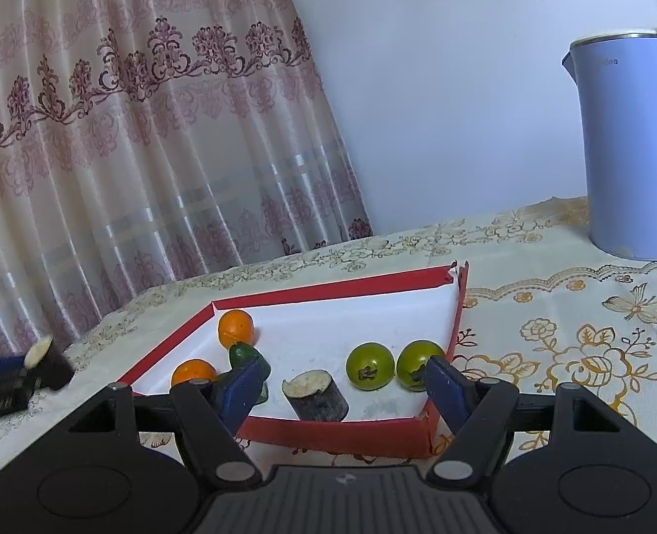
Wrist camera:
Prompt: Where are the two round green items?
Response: They are next to each other in the red and white box.

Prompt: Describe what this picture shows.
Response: A black gripper faces a shallow red and white box of small produce on a flower-patterned cloth, with a curtain and a pale blue kettle behind.

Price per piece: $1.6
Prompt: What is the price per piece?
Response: $1.6

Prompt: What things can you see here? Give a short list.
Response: Curtain, kettle, shallow box, small round produce, dark cut chunks, patterned cloth, black gripper

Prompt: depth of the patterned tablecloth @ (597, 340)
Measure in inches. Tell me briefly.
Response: Roughly 8.2 inches from the viewpoint.

